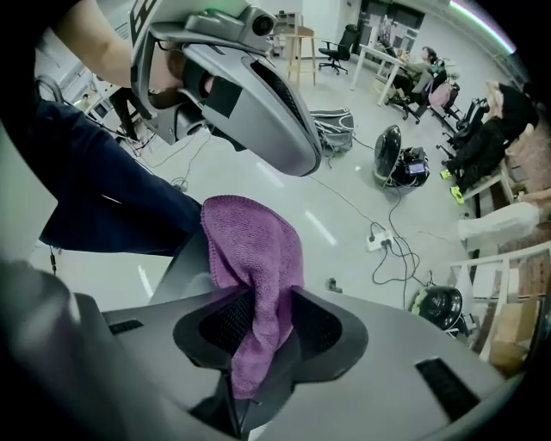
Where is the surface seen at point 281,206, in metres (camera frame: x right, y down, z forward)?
(0.060, -0.098, 0.836)

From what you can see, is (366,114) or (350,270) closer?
(350,270)

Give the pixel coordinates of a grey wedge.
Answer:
(250,81)

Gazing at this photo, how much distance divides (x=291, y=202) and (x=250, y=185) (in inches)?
12.33

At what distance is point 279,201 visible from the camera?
2.786 feet

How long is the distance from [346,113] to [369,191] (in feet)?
2.133

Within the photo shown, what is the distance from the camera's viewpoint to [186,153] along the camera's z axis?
1.033m

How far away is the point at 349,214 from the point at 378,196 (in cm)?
30.8

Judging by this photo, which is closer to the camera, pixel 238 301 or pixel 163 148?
pixel 238 301

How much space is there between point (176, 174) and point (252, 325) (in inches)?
51.78

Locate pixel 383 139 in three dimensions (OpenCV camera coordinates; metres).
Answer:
(0.731, -0.545, 0.622)

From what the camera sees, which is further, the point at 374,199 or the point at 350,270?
the point at 374,199

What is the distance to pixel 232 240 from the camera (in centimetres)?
9.6

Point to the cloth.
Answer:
(254, 251)

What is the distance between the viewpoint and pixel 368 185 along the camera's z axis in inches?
32.91

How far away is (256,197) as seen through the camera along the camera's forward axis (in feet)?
2.848

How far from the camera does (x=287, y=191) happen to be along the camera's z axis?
86.4 centimetres

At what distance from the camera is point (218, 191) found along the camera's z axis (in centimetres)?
90.7

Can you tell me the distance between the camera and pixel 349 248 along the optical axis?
71.7 centimetres
